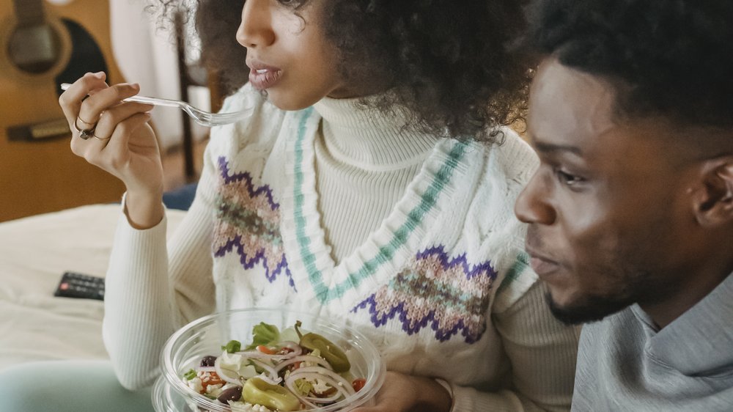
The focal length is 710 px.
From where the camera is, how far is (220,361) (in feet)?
2.47

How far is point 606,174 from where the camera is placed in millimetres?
479

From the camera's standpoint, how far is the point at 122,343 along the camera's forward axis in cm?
98

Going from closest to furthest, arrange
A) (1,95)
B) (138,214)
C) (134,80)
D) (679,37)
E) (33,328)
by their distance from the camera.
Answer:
(679,37) → (138,214) → (33,328) → (1,95) → (134,80)

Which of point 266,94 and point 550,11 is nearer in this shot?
point 550,11

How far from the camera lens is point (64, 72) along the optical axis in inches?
91.8

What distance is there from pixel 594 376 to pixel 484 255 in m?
0.20

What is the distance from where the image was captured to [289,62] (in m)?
0.80

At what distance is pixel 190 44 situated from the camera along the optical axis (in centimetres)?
114

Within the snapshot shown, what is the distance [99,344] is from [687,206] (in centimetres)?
110

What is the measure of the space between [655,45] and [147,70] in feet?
8.31

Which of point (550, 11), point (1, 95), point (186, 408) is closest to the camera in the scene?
point (550, 11)

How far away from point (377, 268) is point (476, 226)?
0.14m

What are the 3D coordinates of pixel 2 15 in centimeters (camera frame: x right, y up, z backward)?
(-114, 59, -221)

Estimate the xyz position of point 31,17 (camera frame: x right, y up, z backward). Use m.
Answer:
(-1.07, 0.60, -2.26)

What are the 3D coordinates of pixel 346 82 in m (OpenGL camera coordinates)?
(-0.02, 0.15, -0.84)

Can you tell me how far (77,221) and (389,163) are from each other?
1.00m

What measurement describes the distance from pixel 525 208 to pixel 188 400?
1.33 ft

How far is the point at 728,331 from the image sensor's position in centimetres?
49

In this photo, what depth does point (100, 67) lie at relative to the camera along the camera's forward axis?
244 cm

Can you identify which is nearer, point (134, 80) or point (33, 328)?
point (33, 328)

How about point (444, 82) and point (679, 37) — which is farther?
point (444, 82)

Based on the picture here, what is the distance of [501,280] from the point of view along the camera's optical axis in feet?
2.78
